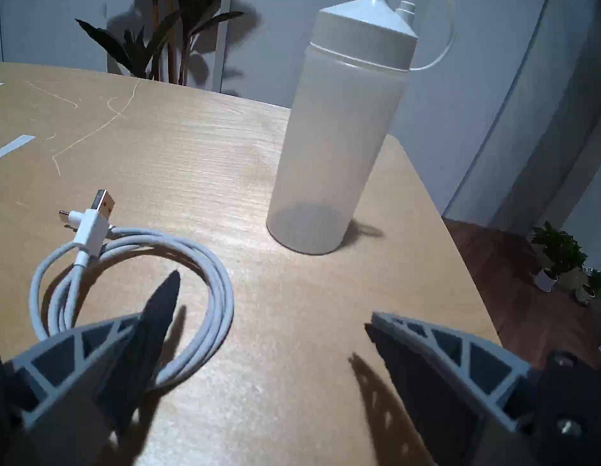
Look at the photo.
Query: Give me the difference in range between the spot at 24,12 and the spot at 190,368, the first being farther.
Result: 1044 millimeters.
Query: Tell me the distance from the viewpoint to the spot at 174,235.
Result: 174 millimeters.
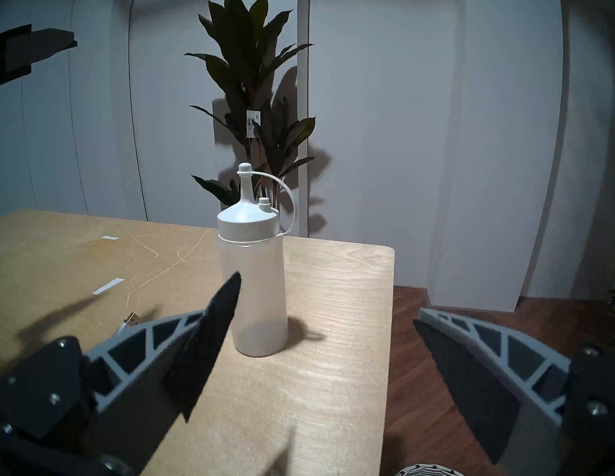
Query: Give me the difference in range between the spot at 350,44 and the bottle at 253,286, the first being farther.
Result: 1166 millimeters.
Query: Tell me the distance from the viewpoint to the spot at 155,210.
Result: 2059 millimeters.
